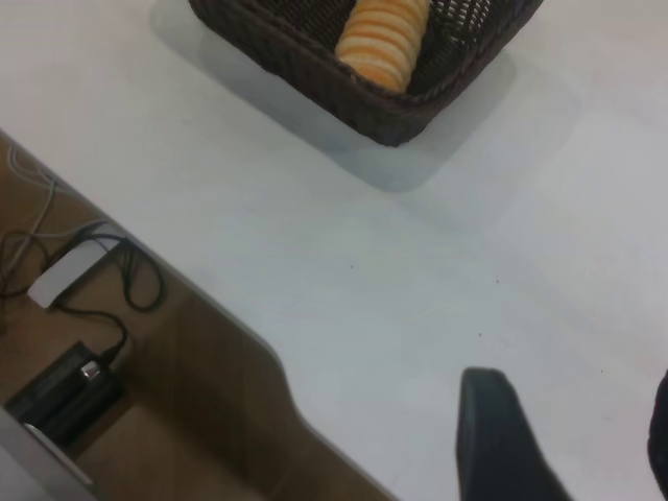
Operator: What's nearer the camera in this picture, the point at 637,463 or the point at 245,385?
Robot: the point at 637,463
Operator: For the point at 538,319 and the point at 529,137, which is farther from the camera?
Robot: the point at 529,137
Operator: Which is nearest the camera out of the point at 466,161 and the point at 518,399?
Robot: the point at 518,399
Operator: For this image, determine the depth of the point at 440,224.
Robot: around 19.3 inches
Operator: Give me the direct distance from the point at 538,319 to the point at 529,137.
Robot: around 6.5 inches
